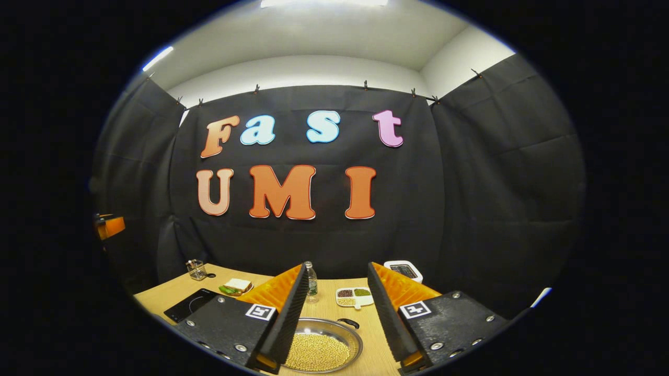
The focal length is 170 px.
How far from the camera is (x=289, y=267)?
76.7cm

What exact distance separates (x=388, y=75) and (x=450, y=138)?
3.438ft

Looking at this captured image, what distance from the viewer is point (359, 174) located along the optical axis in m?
0.818

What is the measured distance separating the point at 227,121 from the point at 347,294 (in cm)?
119.5

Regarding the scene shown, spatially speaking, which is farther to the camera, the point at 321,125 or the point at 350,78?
the point at 350,78

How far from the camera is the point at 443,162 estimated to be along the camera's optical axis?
0.904 metres

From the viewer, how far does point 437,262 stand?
0.827 metres

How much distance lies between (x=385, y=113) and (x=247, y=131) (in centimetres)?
80.3

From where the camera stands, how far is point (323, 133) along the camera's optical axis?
0.818 metres

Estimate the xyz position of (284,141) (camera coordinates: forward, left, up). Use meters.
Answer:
(0.795, 0.266, 0.295)

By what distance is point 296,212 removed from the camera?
779mm

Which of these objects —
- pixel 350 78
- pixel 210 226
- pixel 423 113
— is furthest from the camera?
pixel 350 78

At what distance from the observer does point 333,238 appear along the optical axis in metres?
0.792

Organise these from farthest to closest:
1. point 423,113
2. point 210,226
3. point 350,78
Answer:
point 350,78, point 423,113, point 210,226

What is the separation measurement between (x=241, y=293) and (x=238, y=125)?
0.960 m

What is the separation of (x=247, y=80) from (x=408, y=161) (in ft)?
4.685

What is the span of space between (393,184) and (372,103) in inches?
22.98

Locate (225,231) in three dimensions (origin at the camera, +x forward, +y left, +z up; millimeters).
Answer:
(737, 598, -242)

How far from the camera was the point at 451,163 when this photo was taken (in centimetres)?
85.3

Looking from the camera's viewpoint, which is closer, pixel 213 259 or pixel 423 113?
pixel 213 259

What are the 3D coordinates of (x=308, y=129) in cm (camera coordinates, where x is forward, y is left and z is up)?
(81.2, 14.3, 36.8)

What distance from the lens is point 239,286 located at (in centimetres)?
47.9

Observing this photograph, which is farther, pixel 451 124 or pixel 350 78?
pixel 350 78
